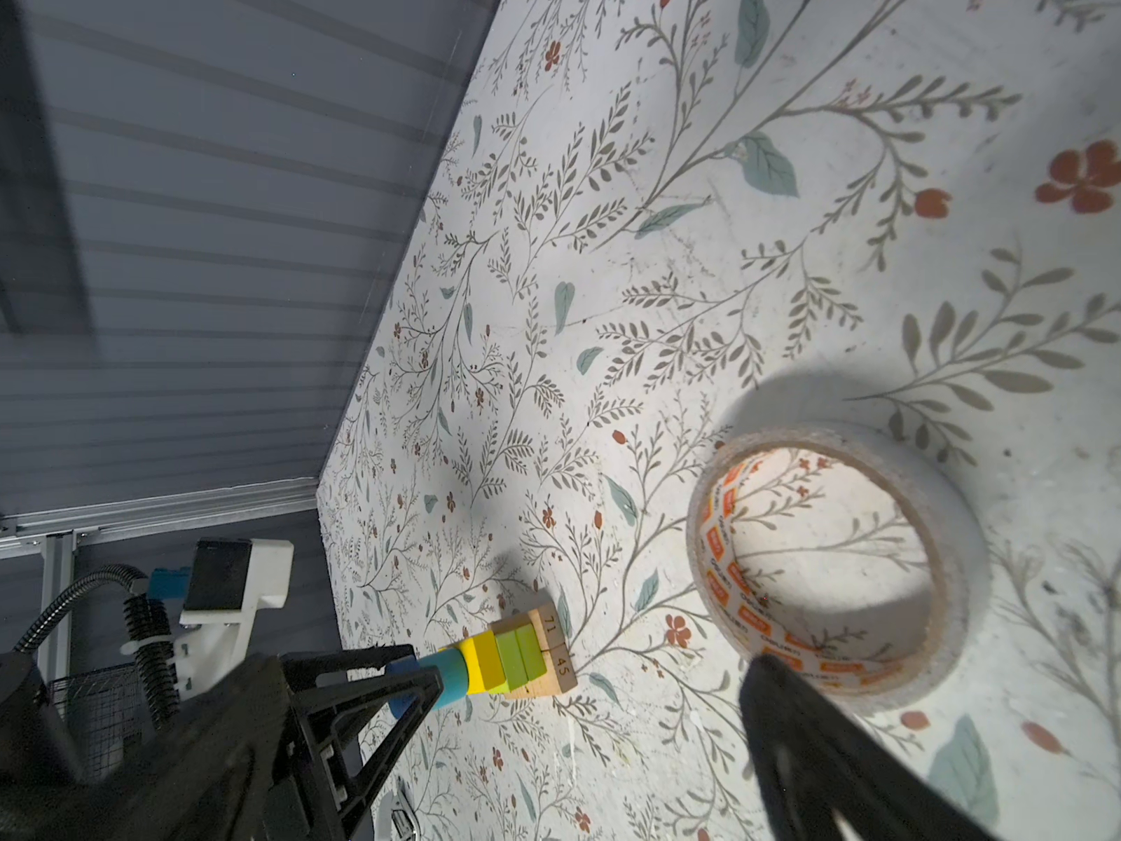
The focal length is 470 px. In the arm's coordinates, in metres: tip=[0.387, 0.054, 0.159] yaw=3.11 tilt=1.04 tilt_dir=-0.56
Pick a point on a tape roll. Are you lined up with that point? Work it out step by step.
Tape roll: pixel (890, 541)
Where the gripper would land if lowered straight down: (832, 547)
Gap right in the image ≈ 0.018 m
Gap up in the image ≈ 0.007 m
Image right, in the arm's axes = (cos(yaw), sin(yaw)) = (cos(3.11), sin(3.11)) = (-1.000, 0.032)
Image up, in the arm's axes = (-sin(yaw), cos(yaw)) = (-0.032, -1.000)
Move = gap right × image right + gap up × image up = 0.018 × (-1.000, 0.032) + 0.007 × (-0.032, -1.000) = (-0.018, -0.006) m
New position = tip + move = (0.387, 0.054) + (-0.018, -0.006) = (0.369, 0.048) m
Length of the move = √((-0.018)² + (-0.006)²) = 0.019 m
Lined up (within 0.02 m)? 0.019 < 0.02, so yes
